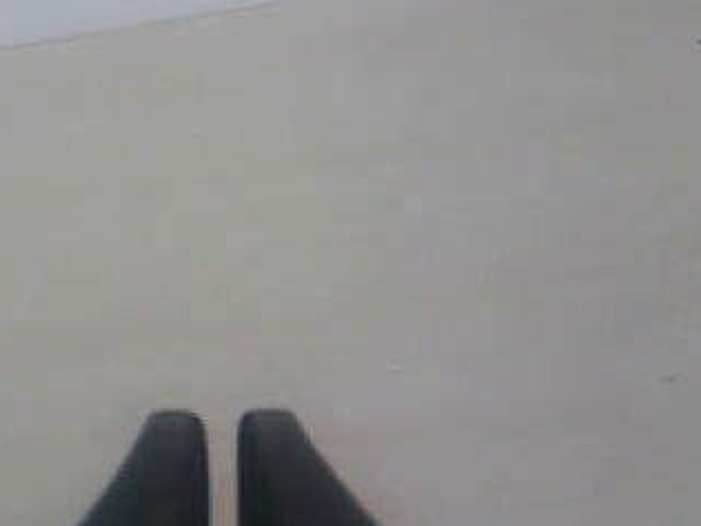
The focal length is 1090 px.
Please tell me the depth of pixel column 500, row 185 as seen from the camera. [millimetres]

Looks like 481 millimetres.

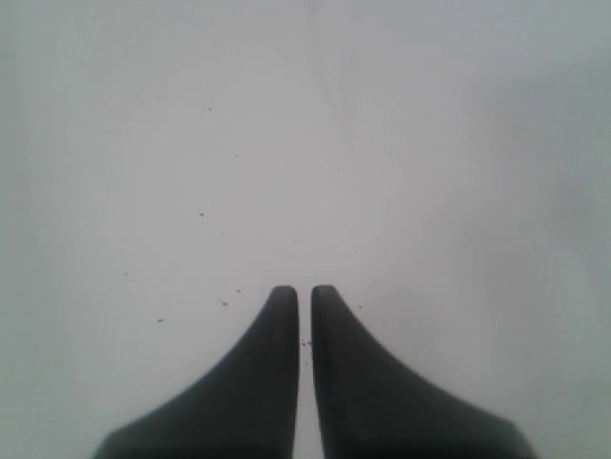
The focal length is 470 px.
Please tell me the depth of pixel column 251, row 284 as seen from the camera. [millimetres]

Looks like 663 millimetres.

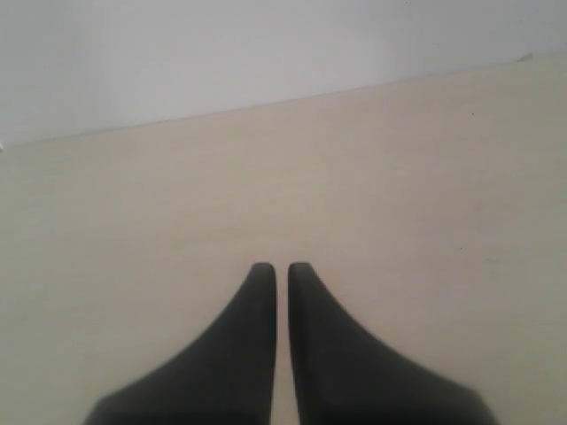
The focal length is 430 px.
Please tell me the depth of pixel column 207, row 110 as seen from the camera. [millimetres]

Looks like 660 millimetres.

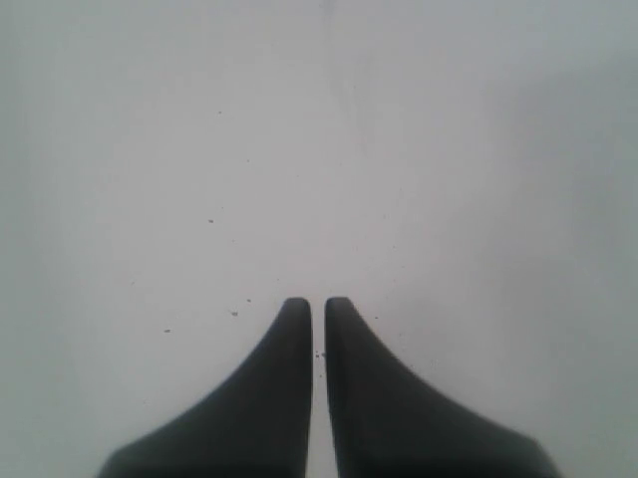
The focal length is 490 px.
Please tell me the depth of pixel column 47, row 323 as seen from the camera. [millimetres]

Looks like 638 millimetres.

